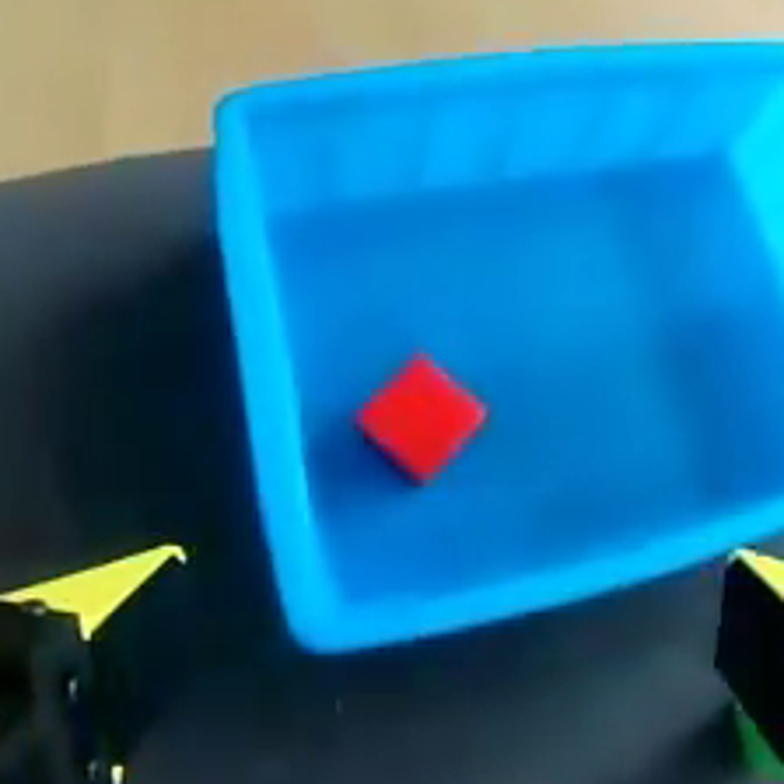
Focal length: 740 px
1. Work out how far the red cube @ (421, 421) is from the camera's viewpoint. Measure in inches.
around 8.8 inches
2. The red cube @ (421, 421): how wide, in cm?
around 3.2 centimeters
